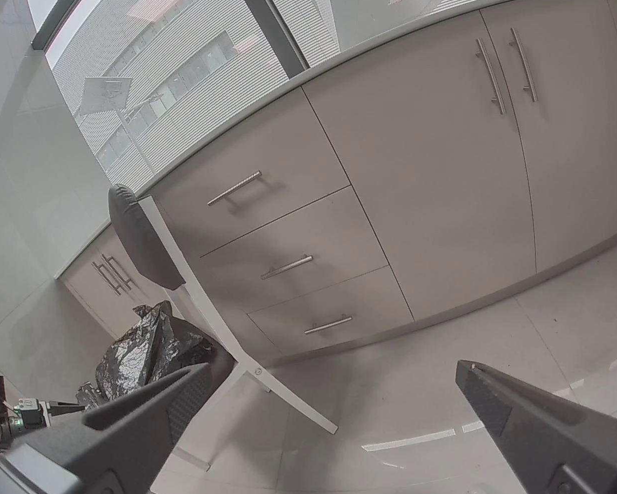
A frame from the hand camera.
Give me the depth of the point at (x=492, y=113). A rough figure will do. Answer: 387 mm
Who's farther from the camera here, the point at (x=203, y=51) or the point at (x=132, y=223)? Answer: the point at (x=203, y=51)
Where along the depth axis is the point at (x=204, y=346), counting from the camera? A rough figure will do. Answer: 469 mm
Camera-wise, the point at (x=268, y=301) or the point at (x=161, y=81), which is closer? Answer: the point at (x=268, y=301)
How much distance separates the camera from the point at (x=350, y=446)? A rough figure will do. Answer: 594 mm
